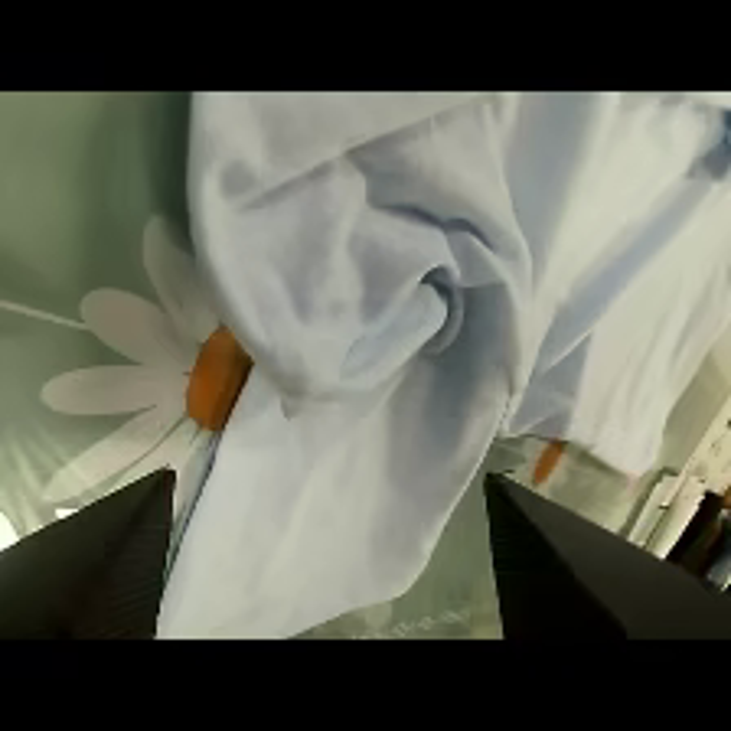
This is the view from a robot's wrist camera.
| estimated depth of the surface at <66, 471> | 196 millimetres. |
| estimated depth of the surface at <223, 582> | 275 millimetres. |
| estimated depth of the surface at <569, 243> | 359 millimetres. |
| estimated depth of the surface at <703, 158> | 438 millimetres. |
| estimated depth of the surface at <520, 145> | 292 millimetres. |
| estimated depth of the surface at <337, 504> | 312 millimetres. |
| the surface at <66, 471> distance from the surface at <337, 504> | 136 millimetres. |
